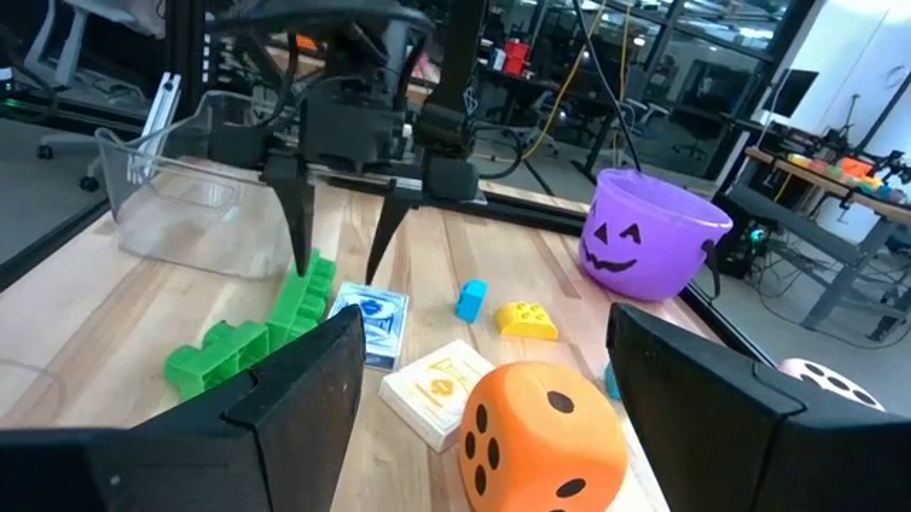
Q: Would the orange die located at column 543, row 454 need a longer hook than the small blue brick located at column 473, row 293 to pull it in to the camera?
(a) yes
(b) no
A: b
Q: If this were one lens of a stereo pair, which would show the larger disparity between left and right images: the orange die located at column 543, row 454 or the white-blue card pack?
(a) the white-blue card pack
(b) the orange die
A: b
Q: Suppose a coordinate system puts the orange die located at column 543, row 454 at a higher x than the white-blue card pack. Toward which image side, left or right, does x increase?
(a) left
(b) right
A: b
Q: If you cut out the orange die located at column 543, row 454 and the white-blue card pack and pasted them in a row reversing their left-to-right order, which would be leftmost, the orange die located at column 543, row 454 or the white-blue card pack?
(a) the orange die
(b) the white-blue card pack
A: a
